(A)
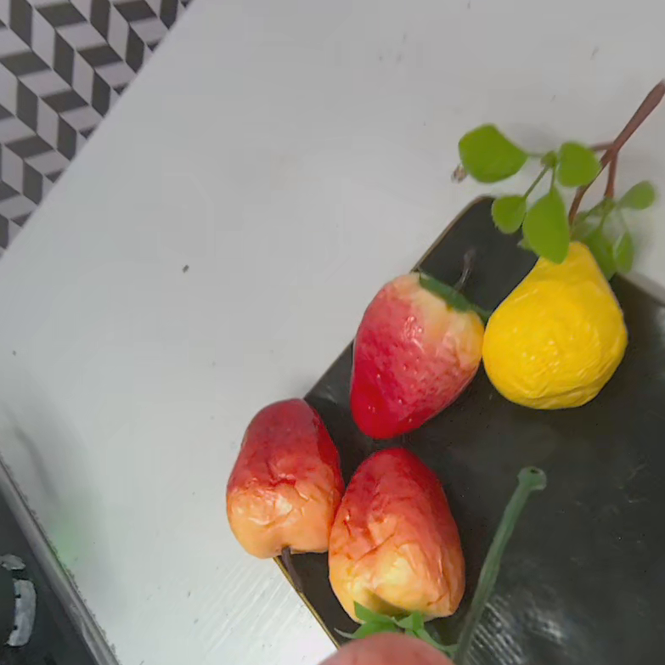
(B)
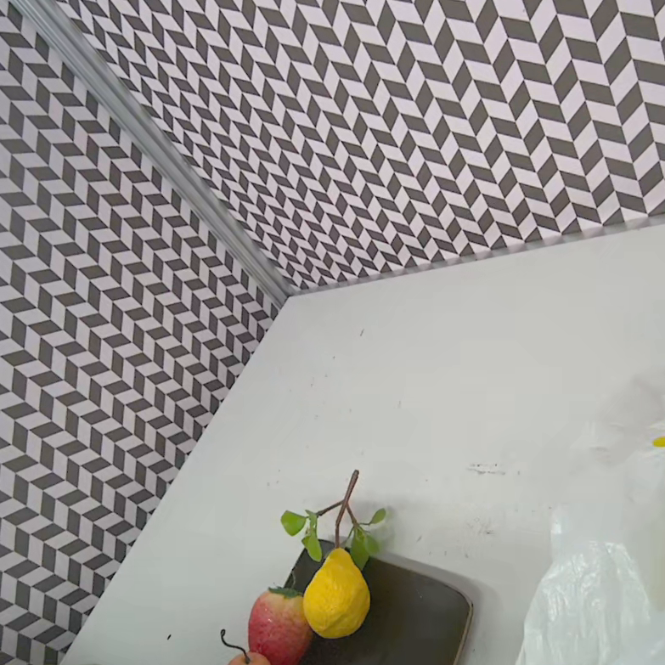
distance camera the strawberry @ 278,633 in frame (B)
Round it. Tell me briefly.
Maybe 43 centimetres.

